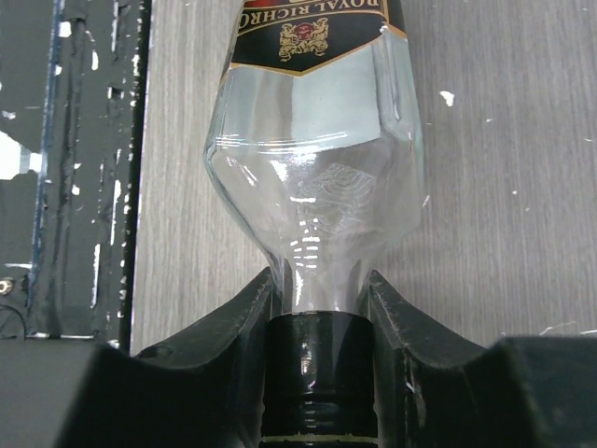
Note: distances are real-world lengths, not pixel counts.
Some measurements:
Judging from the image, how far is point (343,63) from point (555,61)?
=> Just about 18 centimetres.
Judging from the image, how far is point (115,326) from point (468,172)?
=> Just about 23 centimetres.
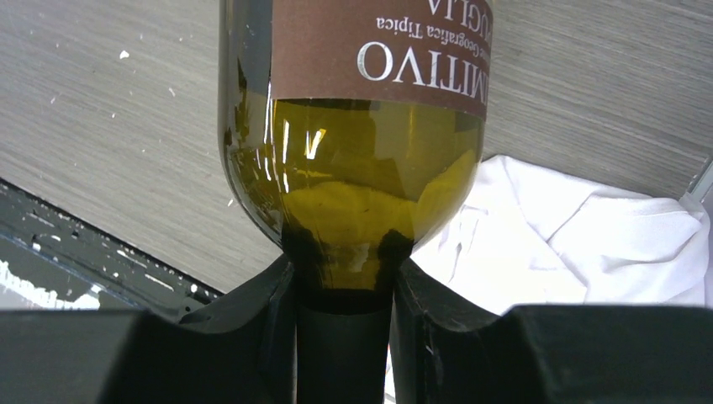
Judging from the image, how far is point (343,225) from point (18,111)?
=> Just about 50 centimetres.
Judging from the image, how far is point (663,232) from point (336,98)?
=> Just about 30 centimetres.
